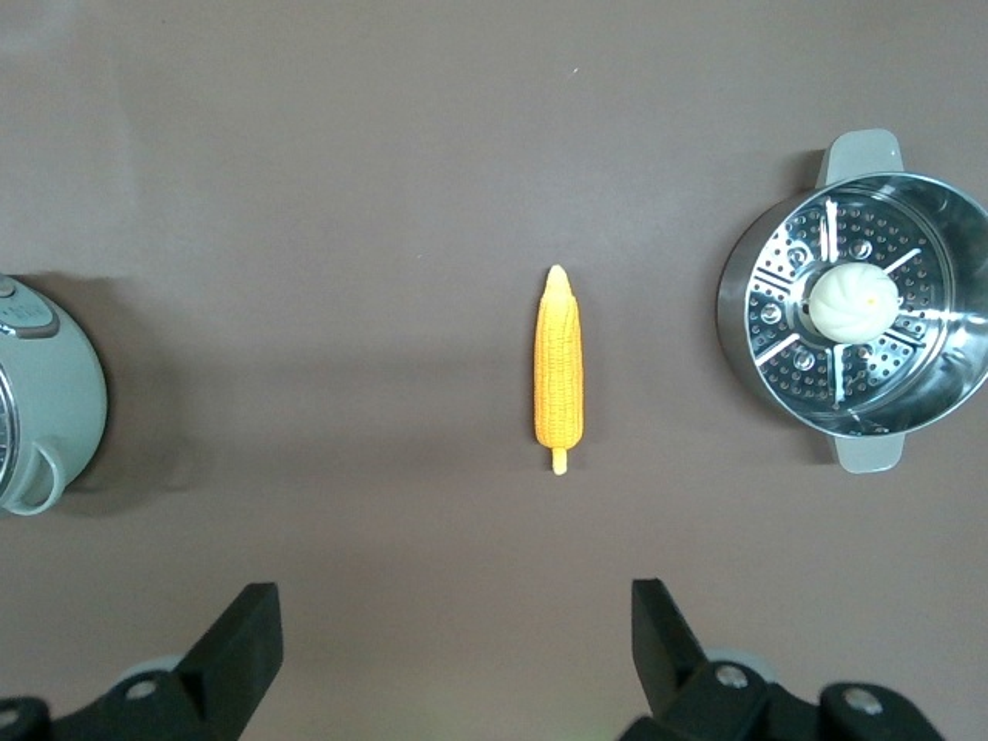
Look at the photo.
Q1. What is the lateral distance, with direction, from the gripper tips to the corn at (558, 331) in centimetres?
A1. right 7.4

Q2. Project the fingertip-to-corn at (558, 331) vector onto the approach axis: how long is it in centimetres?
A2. 43.0

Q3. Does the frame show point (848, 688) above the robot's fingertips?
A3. no

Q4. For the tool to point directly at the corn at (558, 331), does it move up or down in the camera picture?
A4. up

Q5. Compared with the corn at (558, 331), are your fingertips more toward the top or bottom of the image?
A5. bottom

